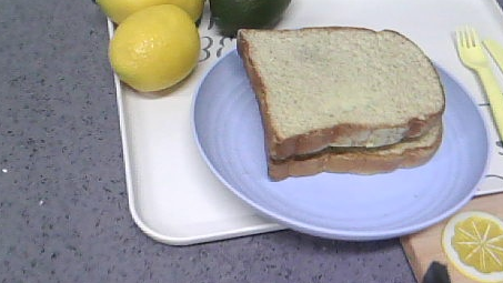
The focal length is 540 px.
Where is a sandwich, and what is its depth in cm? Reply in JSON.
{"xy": [351, 97], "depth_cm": 38.0}
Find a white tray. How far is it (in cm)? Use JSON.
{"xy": [179, 204], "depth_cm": 38.4}
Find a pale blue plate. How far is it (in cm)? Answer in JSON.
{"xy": [393, 204], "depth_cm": 39.9}
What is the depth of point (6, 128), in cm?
39.9
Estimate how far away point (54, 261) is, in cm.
34.9
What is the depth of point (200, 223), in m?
0.375
